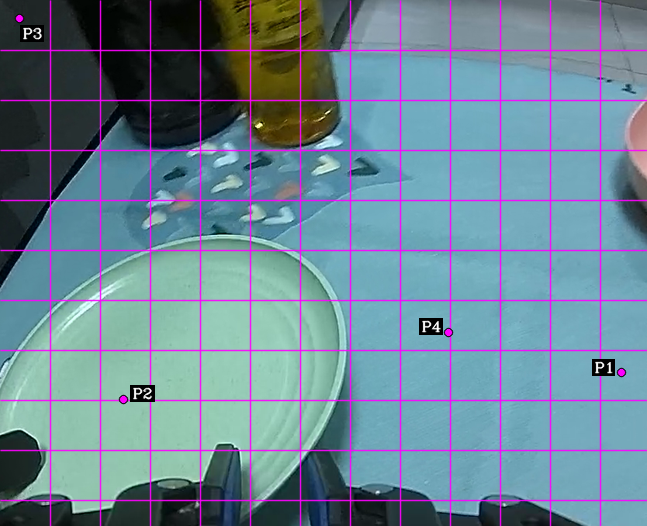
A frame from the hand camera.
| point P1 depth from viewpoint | 0.220 m |
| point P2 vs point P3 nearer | point P2 |
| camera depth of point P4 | 0.246 m |
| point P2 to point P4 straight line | 0.138 m |
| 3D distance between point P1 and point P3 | 0.515 m |
